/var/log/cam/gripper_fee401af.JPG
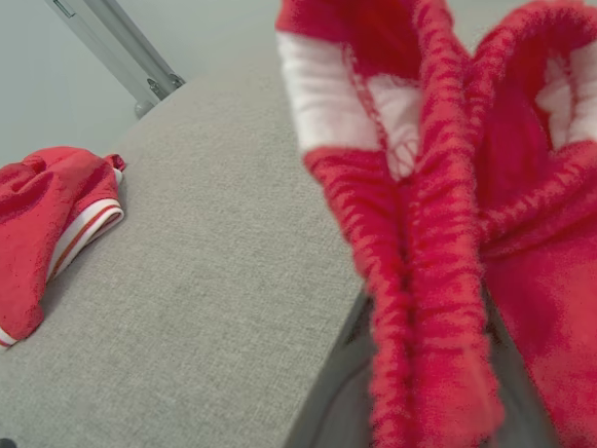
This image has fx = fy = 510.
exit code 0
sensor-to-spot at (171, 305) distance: 284 millimeters
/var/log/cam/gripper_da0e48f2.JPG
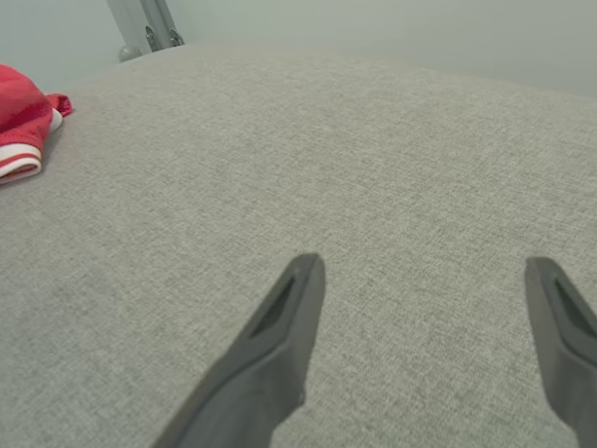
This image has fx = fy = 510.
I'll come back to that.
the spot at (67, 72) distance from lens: 964 millimeters
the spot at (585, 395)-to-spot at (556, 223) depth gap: 112 millimeters
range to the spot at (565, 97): 285 millimeters
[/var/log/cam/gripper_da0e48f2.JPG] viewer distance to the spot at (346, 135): 282 millimeters
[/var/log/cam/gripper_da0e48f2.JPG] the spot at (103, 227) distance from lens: 264 millimeters
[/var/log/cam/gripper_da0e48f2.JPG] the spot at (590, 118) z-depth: 253 millimeters
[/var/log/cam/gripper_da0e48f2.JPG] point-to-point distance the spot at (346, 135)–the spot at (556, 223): 132 millimeters
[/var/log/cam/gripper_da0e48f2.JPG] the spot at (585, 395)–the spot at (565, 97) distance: 266 millimeters
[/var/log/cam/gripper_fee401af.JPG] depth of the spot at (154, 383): 252 millimeters
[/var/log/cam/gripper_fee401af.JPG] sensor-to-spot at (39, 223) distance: 372 millimeters
